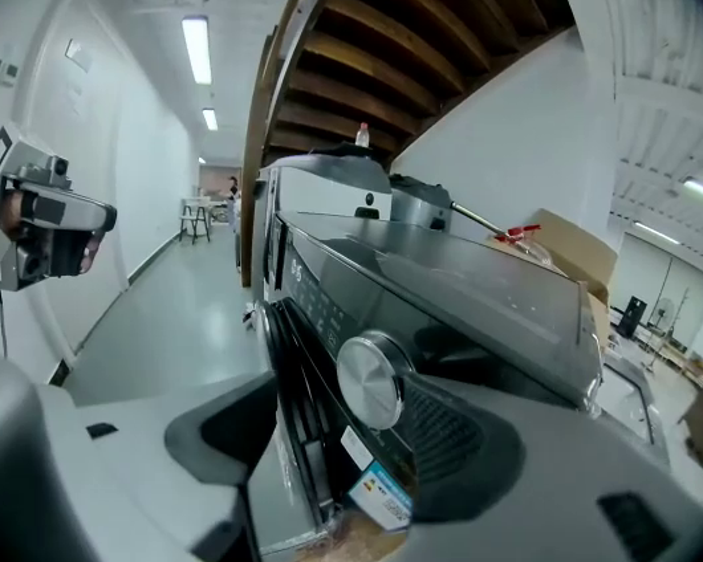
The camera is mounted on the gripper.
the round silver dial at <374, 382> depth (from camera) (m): 0.11
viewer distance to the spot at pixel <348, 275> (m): 0.14
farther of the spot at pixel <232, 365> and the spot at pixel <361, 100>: spot at pixel <361, 100>
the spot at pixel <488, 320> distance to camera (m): 0.09
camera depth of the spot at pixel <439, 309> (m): 0.10
